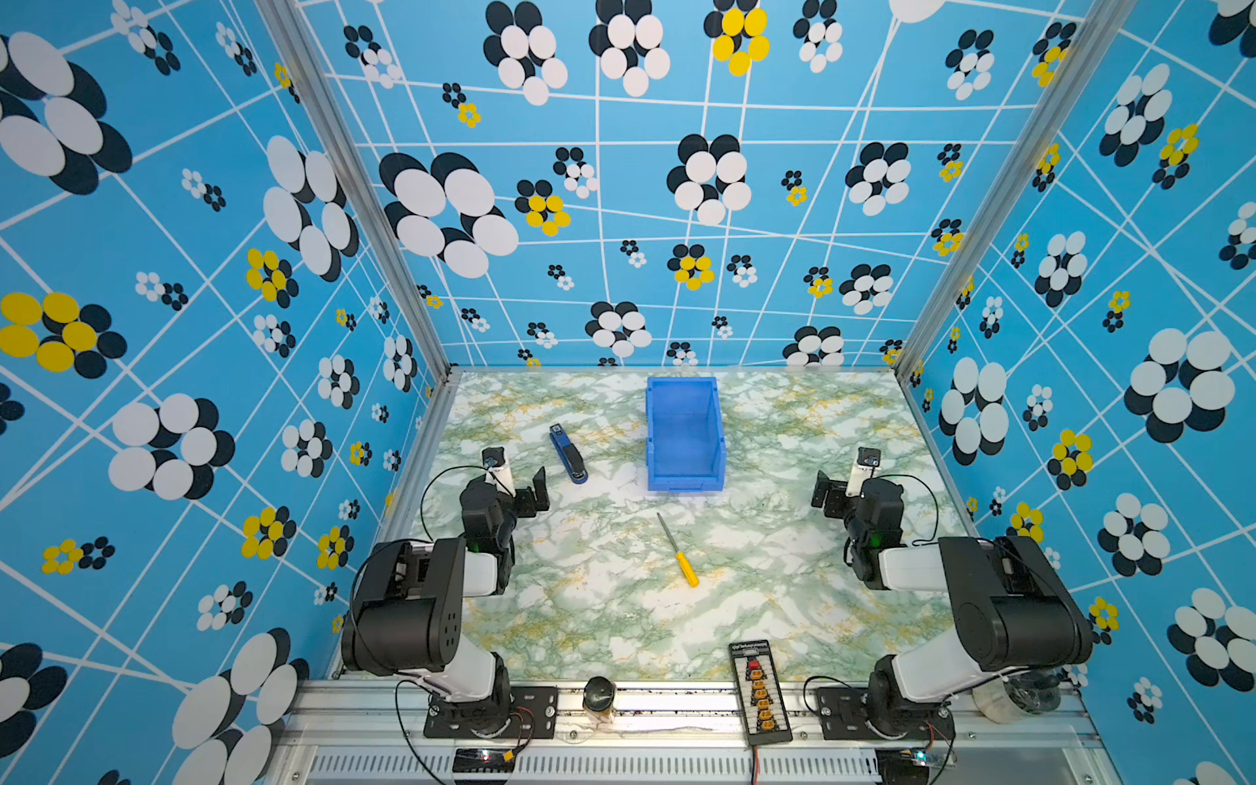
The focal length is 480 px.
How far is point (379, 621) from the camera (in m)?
0.46
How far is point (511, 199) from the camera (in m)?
0.93
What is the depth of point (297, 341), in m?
0.77
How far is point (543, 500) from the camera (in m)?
0.88
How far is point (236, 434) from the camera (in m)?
0.65
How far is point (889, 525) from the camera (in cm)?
73.1
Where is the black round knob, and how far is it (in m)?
(599, 693), 0.681 m
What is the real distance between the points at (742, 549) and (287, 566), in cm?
76.1
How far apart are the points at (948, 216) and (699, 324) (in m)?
0.54
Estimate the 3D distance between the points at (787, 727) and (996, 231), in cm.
96.8
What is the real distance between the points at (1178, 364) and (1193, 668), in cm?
38.8
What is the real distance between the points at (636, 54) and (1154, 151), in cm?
73.8
